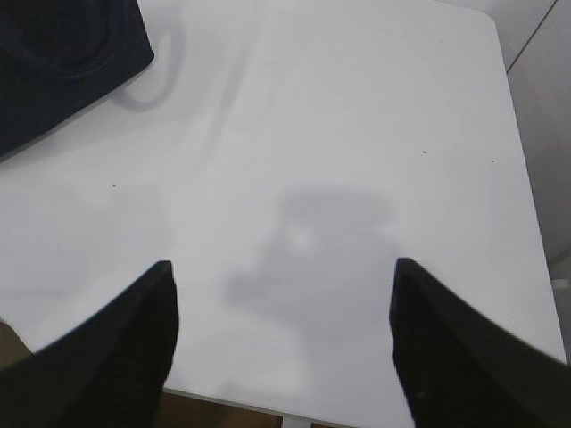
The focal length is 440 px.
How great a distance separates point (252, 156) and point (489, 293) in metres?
0.251

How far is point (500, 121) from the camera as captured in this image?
515 millimetres

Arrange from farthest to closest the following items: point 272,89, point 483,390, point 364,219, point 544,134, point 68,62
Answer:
point 544,134 > point 272,89 > point 364,219 > point 68,62 > point 483,390

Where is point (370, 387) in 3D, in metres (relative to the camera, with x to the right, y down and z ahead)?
(0.062, 0.141, 0.328)

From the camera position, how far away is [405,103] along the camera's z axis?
1.676 ft

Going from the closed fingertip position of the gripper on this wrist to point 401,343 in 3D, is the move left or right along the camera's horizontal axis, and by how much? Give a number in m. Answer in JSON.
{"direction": "right", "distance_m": 0.030}

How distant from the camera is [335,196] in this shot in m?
0.422

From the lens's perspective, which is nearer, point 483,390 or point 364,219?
point 483,390

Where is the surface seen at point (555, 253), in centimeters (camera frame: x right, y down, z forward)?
(55.5, 11.6, 91.5)

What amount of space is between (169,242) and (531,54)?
2.056ft

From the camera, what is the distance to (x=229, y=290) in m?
0.355

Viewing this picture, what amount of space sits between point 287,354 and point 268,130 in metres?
0.228

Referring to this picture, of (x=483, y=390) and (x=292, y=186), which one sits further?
(x=292, y=186)

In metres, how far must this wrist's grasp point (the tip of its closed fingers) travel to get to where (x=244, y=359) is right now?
0.229

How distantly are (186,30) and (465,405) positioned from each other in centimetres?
53.6

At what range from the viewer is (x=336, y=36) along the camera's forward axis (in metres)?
0.567

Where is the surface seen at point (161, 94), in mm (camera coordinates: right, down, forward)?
(-133, -110, 467)

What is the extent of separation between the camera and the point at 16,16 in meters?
0.322

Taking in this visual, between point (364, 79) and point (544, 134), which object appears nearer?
point (364, 79)

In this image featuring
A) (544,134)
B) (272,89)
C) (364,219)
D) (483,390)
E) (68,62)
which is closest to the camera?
(483,390)

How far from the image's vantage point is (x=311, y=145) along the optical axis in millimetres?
455

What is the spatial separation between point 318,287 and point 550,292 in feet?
0.696

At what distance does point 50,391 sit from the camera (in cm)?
6.5

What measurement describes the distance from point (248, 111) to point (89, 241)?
20.6cm

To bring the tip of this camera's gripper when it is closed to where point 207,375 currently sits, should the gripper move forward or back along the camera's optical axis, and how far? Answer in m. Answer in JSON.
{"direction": "forward", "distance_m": 0.196}

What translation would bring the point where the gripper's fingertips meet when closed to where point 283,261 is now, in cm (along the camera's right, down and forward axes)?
(-0.2, 3.0, 25.5)

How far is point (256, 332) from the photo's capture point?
0.340 m
